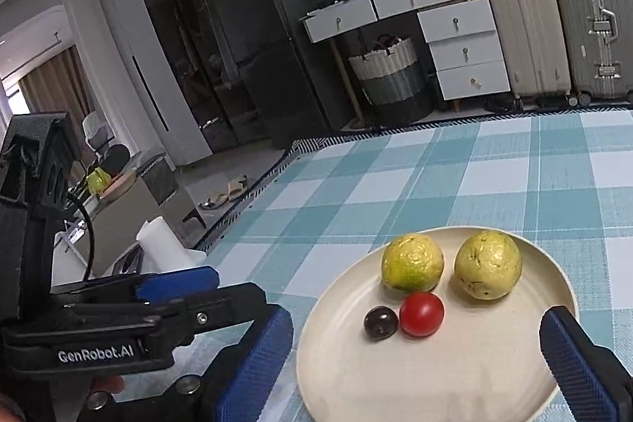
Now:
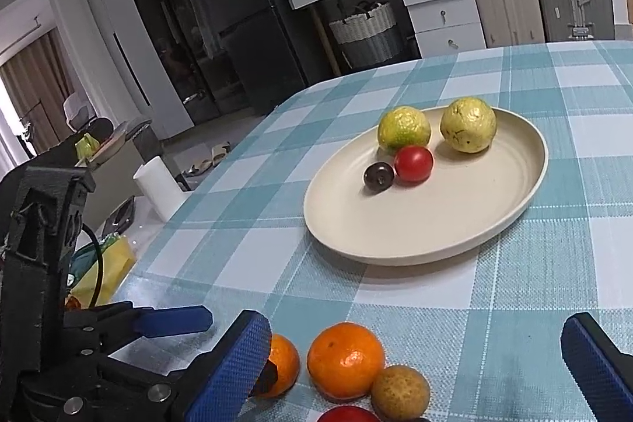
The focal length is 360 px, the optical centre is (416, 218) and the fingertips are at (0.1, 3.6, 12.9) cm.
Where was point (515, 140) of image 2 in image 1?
[539, 282]
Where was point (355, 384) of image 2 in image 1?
out of view
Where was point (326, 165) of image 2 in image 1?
[322, 298]
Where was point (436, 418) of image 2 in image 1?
out of view
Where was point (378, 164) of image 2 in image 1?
[380, 310]
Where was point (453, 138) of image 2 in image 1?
[469, 286]
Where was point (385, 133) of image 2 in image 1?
[390, 275]
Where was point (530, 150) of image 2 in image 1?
[555, 295]
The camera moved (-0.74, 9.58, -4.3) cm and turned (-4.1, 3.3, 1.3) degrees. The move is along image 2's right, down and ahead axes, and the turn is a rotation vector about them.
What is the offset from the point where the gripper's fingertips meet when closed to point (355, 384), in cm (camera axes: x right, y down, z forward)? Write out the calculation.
Match in image 1: out of view, so can't triangulate
Depth by eye ≈ 15.8 cm
Right of the camera ≈ -3.0 cm
Down from the camera ≈ 8.0 cm
Offset = (right, down, depth) − fingertips = (-3.0, 8.0, 15.8) − (0.1, 3.6, 12.9) = (-3.1, 4.4, 2.9) cm
Would the fingertips close on that exact spot? no
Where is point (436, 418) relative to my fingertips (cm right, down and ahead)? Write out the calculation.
Match in image 1: out of view, so can't triangulate
Depth by eye ≈ 15.6 cm
Right of the camera ≈ 1.0 cm
Down from the camera ≈ 9.8 cm
Offset = (right, down, depth) − fingertips = (1.0, 9.8, 15.6) − (0.1, 3.6, 12.9) = (0.9, 6.2, 2.7) cm
Would the fingertips close on that exact spot? no
